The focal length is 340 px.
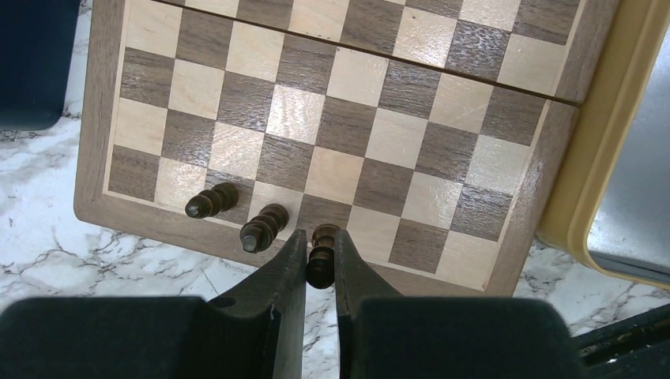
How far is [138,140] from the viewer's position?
210mm

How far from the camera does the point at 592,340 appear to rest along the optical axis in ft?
0.801

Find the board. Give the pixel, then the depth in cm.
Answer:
(348,118), 20.1 cm

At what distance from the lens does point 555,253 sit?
234 mm

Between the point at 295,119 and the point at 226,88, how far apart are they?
0.146 feet

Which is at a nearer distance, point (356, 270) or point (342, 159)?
point (356, 270)

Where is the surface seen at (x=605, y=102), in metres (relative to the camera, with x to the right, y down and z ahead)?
(0.141, -0.048, 0.179)

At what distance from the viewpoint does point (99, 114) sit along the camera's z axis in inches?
8.21

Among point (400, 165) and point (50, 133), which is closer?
point (400, 165)

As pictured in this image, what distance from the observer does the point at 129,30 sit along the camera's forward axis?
0.199 meters

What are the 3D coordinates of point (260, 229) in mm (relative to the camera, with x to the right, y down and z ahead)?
(-38, 17, 165)

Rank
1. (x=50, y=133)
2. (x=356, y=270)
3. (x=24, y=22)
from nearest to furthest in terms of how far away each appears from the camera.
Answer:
(x=356, y=270)
(x=24, y=22)
(x=50, y=133)

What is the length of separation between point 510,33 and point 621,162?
114mm

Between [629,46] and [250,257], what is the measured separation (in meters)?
0.239

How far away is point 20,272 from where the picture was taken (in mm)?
257

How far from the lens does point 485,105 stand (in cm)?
19.6

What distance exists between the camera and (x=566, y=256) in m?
0.234

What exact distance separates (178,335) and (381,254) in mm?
189
